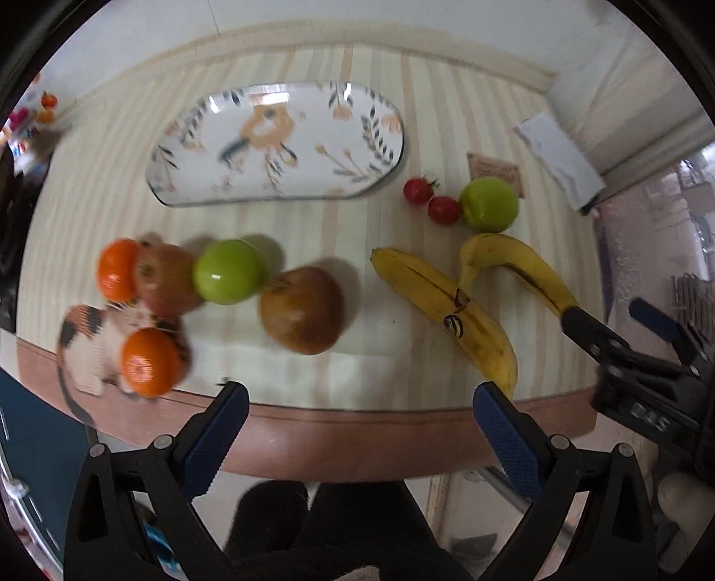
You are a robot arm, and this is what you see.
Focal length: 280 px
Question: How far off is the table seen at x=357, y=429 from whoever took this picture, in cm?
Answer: Roughly 22.9 centimetres from the viewpoint.

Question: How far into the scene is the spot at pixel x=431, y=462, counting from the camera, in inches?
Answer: It's roughly 9.1 inches from the lens.

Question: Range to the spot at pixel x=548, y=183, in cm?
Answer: Close to 27.4 centimetres.

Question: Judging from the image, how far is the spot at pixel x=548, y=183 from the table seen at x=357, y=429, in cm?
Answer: approx 37.5 centimetres

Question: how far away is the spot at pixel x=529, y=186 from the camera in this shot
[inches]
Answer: About 10.6 inches.

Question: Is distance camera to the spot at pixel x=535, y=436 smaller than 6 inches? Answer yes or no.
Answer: Yes

